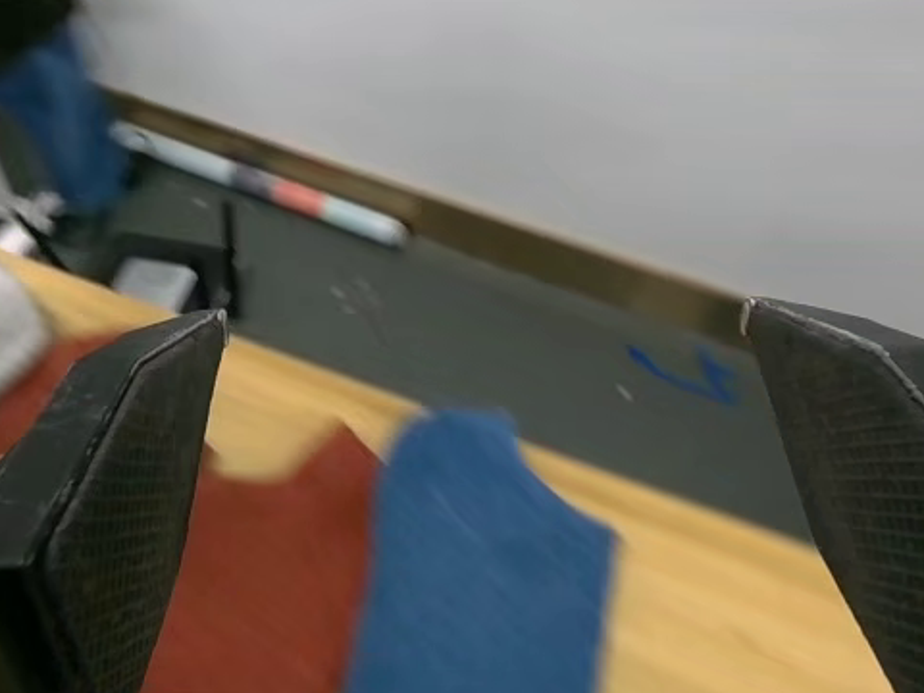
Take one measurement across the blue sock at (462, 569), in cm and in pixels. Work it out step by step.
True span ~ 8.6 cm
Edge pixels: (371, 557), (608, 588)
Span in pixels = sqrt((608 - 371)**2 + (588 - 557)**2) = 239 px
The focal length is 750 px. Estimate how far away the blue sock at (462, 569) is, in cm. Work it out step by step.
Distance from the camera = focal length * true span / span in pixels = 750 * 8.6 / 239 = 27.0 cm
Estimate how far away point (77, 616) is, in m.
0.061
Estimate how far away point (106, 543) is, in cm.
6.6
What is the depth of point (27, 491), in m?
0.062
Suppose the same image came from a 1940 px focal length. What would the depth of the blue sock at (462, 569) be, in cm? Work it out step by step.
Distance from the camera = focal length * true span / span in pixels = 1940 * 8.6 / 239 = 69.8 cm
